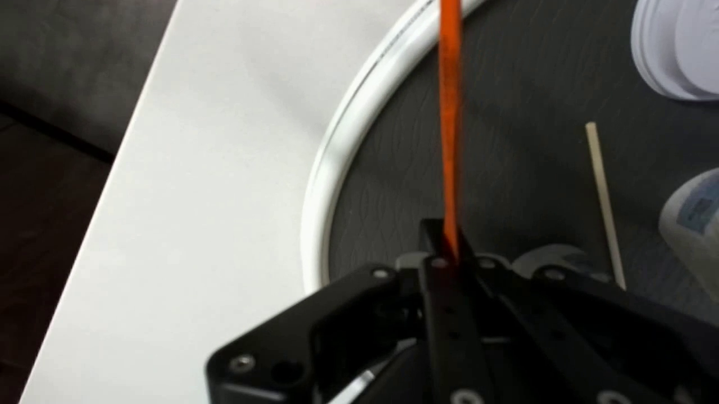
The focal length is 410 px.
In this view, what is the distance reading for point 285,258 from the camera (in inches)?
11.82

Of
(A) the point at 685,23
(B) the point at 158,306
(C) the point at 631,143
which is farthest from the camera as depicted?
(B) the point at 158,306

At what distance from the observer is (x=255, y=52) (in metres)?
0.22

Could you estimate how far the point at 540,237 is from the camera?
27.1cm

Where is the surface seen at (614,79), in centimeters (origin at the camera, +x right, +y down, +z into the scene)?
(13.0, -6.4, 21.3)

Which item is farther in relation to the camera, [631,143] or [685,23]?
[631,143]

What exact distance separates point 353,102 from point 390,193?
0.200ft

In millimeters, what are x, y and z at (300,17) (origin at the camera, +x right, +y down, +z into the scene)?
(-32, -96, 211)

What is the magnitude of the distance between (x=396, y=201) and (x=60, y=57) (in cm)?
130.7

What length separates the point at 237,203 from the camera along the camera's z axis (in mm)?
274

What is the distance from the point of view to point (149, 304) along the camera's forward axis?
32.4 centimetres

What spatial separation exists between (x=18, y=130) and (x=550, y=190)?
4.758 ft

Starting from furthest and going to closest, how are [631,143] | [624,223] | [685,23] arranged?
[624,223] → [631,143] → [685,23]

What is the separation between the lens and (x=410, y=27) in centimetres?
20.2

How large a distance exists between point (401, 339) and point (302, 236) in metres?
0.16

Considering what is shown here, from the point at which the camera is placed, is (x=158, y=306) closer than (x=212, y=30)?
No

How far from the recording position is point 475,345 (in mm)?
85

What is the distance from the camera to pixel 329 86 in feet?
0.76

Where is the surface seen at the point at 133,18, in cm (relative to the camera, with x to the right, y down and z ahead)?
(-61.1, -49.5, 110.4)

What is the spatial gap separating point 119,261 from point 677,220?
1.192 ft

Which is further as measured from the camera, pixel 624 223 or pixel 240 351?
pixel 624 223

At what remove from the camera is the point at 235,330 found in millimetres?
343

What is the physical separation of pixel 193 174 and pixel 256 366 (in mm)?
202
